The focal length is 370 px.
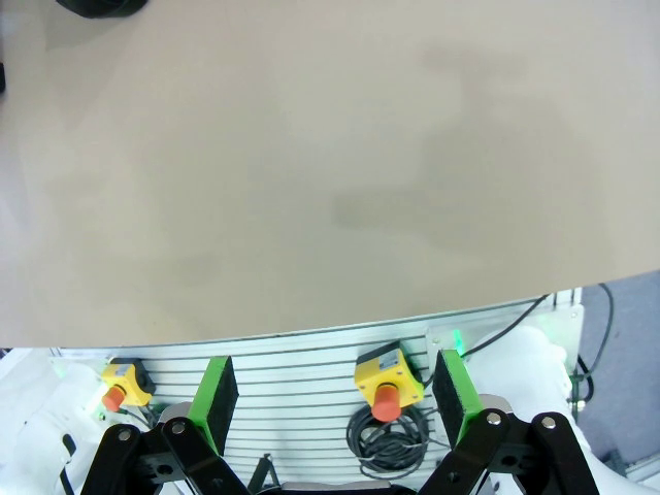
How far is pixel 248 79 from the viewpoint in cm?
27.7

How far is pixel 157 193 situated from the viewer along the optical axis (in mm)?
330

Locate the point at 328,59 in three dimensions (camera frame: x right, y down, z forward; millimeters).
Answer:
(0, -151, 263)

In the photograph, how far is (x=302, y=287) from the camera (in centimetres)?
34.9

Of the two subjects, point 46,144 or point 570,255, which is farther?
point 46,144

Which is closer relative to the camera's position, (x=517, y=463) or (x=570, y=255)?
(x=517, y=463)

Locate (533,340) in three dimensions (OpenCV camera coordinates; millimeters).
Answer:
(280, 118, 450)

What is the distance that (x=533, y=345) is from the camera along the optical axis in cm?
44.4

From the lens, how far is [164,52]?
0.273 metres

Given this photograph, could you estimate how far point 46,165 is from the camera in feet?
1.093

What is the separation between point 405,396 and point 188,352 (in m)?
0.366

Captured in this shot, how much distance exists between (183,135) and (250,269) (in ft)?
0.457

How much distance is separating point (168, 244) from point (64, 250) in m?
0.165

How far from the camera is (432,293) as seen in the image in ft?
1.093

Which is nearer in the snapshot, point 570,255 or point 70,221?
point 570,255

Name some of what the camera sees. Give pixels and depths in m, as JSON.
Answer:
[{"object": "ribbed metal plate", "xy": [300, 361], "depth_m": 0.567}]

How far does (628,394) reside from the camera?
4.596 feet

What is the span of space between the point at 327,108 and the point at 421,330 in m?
0.346
